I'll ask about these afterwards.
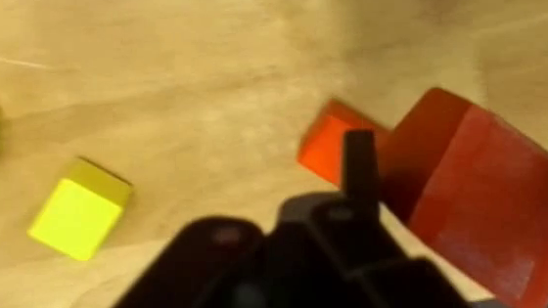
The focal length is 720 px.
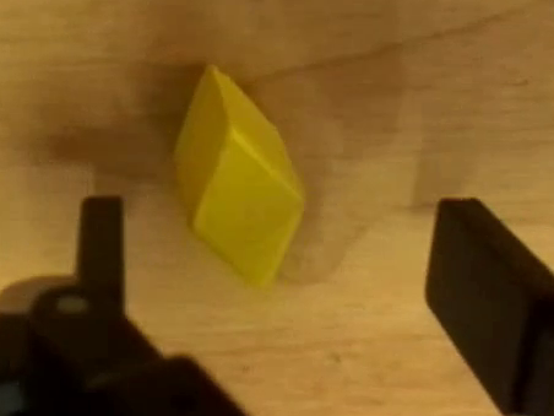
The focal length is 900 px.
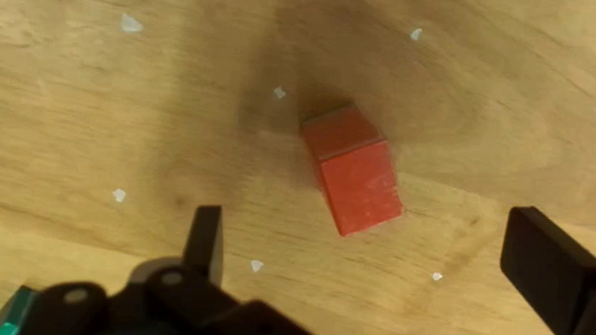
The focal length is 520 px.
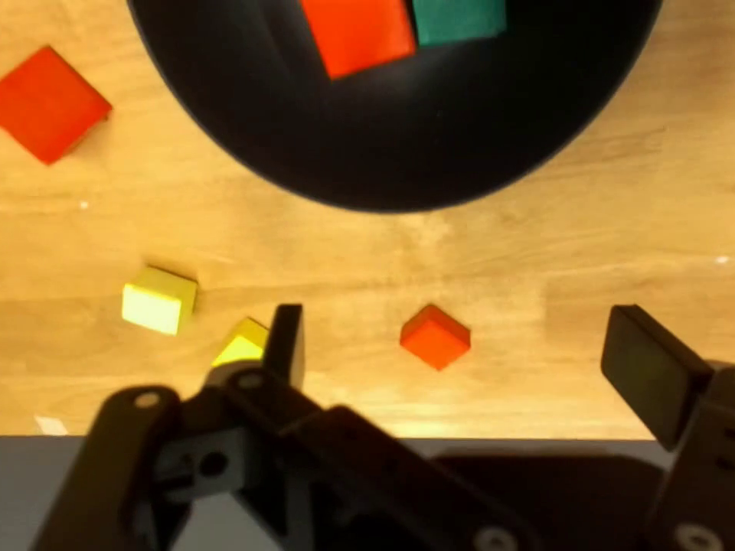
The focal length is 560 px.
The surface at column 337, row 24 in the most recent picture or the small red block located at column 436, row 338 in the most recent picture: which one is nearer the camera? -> surface at column 337, row 24 in the most recent picture
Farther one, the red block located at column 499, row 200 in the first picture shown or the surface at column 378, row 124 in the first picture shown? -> surface at column 378, row 124 in the first picture shown
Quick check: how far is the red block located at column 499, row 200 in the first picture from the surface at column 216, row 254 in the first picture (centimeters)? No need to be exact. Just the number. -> 7
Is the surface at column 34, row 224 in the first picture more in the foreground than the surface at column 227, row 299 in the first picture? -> no
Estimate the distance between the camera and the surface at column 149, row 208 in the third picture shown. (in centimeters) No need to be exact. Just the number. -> 23
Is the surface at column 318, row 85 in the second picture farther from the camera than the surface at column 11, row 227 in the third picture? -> no
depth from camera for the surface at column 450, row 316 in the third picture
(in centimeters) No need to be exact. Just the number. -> 29
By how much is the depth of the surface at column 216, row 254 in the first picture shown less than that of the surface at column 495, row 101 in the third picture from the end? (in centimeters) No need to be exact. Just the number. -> 7
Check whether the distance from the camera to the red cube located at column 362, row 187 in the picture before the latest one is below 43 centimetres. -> yes
